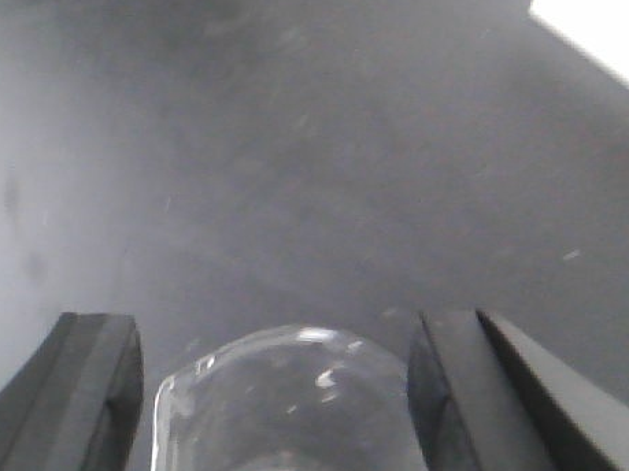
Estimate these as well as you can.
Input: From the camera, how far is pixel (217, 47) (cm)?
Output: 43.1 centimeters
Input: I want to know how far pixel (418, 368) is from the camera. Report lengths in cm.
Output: 10.9 centimeters
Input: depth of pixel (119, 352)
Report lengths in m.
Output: 0.099 meters
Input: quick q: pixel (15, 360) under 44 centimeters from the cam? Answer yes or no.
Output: yes
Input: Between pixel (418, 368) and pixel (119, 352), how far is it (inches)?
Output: 1.8 inches
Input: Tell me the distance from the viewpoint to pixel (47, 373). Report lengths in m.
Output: 0.093 meters
